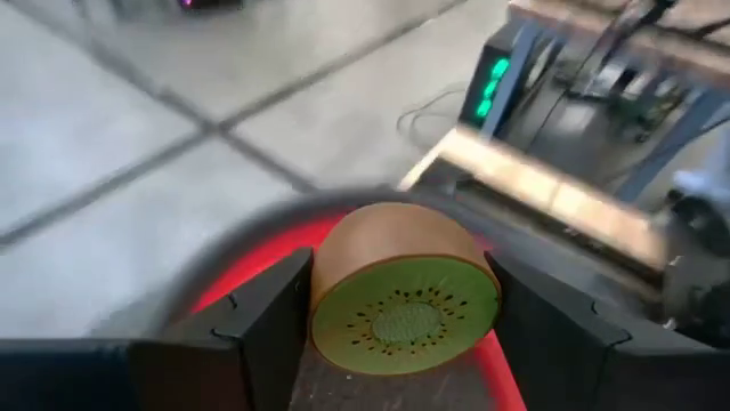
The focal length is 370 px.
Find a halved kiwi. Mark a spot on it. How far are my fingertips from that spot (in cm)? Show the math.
Where the fingertips would meet: at (401, 273), depth ≈ 11.0 cm
Halved kiwi: at (406, 285), depth ≈ 8.2 cm
Ahead = object depth − fingertip depth = 8.2 − 11.0 = -2.8 cm
Right of the fingertips ≈ -0.1 cm
Down from the fingertips ≈ -0.2 cm
Total distance = √(ahead² + right² + down²) = √((-2.8)² + (-0.1)² + (-0.2)²) = 2.8 cm
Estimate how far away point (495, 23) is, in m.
3.451
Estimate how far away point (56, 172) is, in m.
1.543
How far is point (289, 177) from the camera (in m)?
1.708
